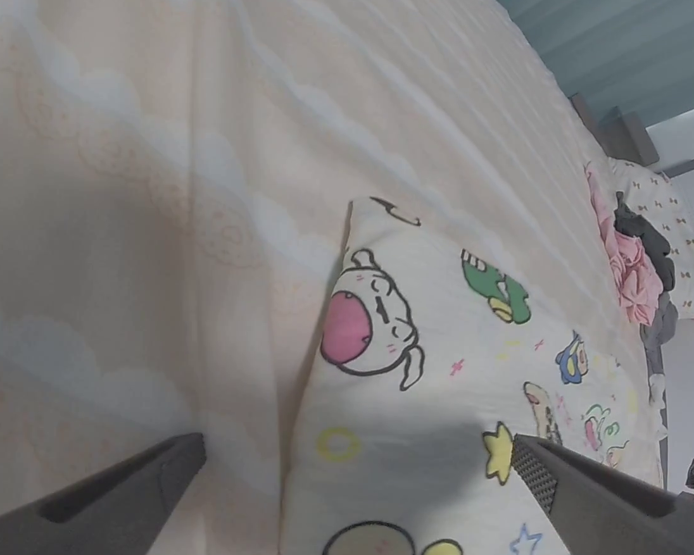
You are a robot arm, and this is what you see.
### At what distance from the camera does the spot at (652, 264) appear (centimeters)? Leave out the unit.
63.8

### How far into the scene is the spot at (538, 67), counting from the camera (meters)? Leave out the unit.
0.699

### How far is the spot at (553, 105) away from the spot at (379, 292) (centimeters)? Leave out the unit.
81.3

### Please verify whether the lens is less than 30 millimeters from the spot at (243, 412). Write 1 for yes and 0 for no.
0

